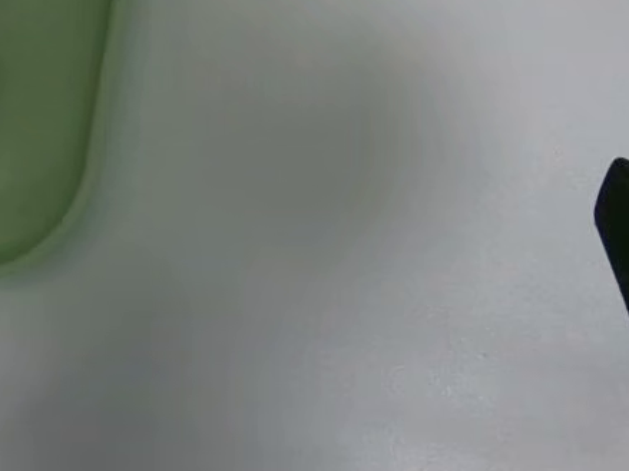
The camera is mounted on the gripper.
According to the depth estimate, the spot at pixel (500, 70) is twenty-four centimetres from the camera.
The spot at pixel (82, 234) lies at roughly twenty-four centimetres from the camera.
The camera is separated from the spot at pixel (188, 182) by twenty-four centimetres.
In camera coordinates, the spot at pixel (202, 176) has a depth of twenty-four centimetres.
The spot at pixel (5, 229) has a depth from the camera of twenty-four centimetres.
